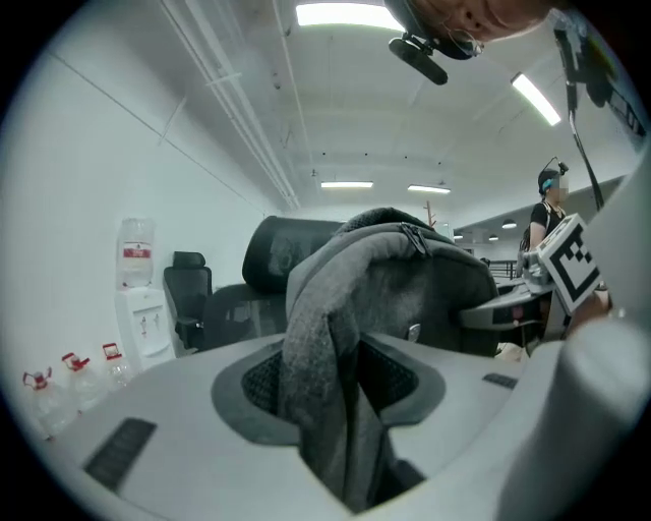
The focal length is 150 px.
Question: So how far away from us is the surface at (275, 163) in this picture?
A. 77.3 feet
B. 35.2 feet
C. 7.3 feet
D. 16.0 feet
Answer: C. 7.3 feet

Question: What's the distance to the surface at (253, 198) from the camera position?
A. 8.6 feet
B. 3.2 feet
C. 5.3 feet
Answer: A. 8.6 feet

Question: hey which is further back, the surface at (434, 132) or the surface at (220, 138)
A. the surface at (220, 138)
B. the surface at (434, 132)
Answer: B. the surface at (434, 132)

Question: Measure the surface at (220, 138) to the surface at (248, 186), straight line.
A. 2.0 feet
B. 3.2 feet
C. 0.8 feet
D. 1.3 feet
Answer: B. 3.2 feet

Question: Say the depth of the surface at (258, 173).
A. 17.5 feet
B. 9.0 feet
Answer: B. 9.0 feet

